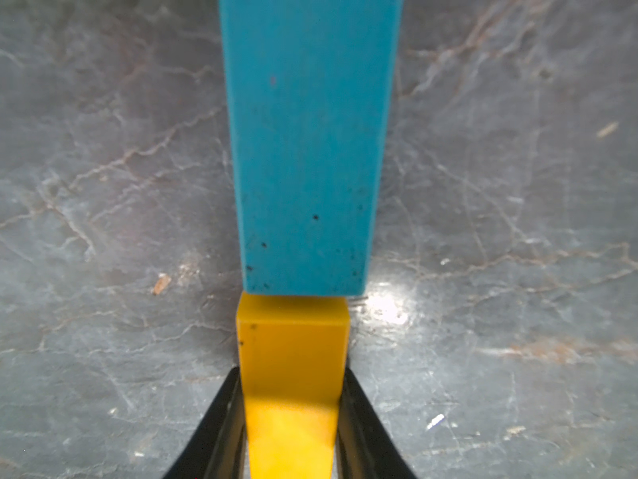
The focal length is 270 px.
How far into the scene is the yellow block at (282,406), counting from the camera? (Unit: centimeters) Digits only.
Answer:
8.4
